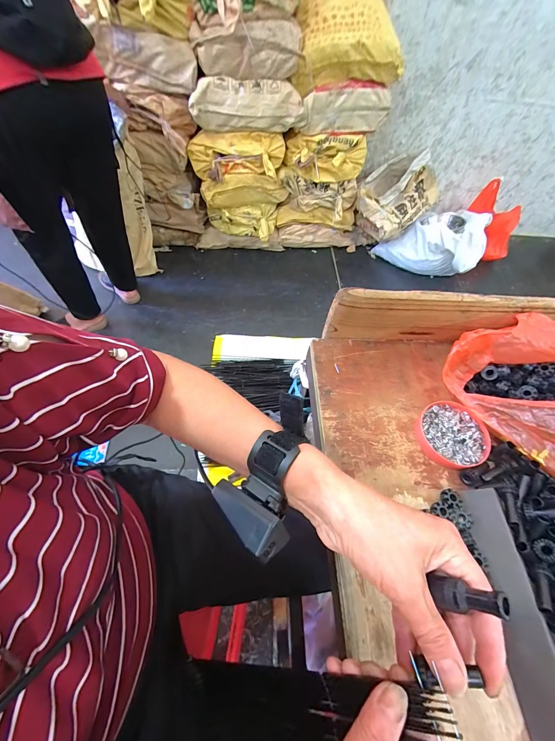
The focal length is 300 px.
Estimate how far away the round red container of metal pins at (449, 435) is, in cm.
36.1
